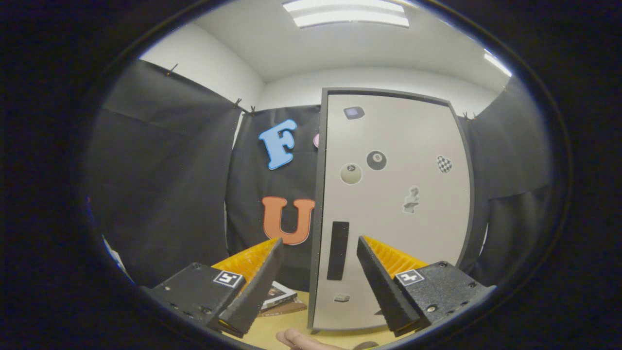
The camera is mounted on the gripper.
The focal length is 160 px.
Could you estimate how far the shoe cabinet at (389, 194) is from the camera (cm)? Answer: 27.3 cm
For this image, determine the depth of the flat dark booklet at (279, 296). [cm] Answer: 46.6 cm
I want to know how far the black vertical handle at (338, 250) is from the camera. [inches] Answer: 10.5 in
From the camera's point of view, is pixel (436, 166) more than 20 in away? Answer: no
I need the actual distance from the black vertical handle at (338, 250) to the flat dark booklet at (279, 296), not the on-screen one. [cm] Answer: 47.1 cm
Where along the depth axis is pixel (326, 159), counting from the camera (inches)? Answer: 12.2 in
